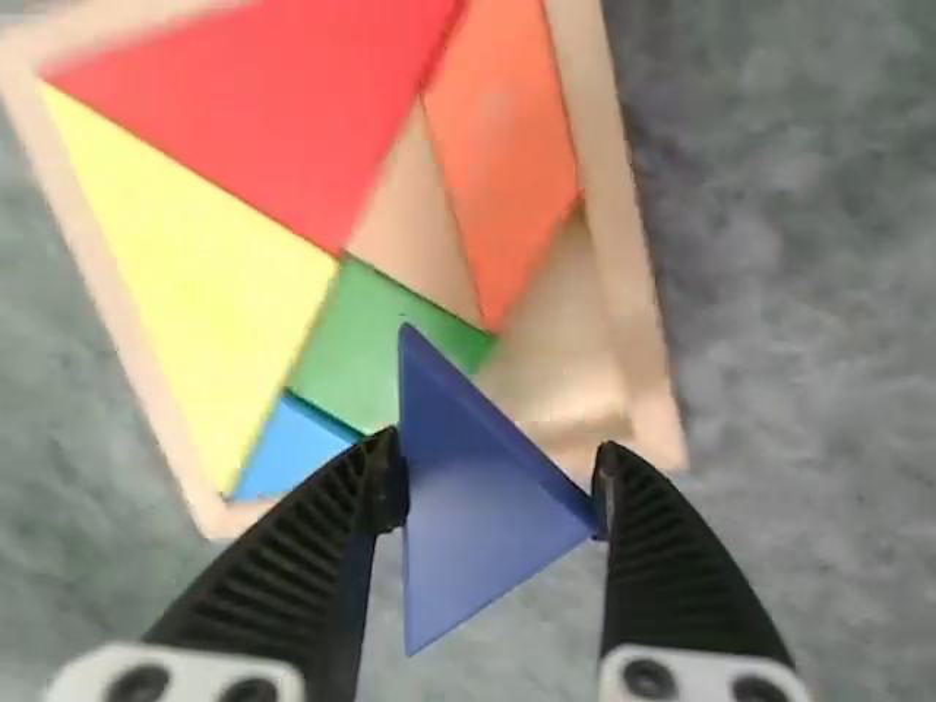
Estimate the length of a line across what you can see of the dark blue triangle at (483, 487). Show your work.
Real span ≈ 3.1 cm
Edge pixels: (409, 489), (575, 485)
Span in the image = √((575 − 409)² + (489 − 485)²) = 166 px
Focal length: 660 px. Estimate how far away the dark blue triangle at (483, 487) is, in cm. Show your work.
Depth = focal length × real span ÷ span in the image = 660 × 3.1 ÷ 166 = 12.3 cm
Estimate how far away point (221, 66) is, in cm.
12.9
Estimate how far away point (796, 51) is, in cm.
12.3
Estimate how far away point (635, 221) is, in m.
0.129
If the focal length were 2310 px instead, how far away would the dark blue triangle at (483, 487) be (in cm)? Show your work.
Depth = focal length × real span ÷ span in the image = 2310 × 3.1 ÷ 166 = 43.1 cm
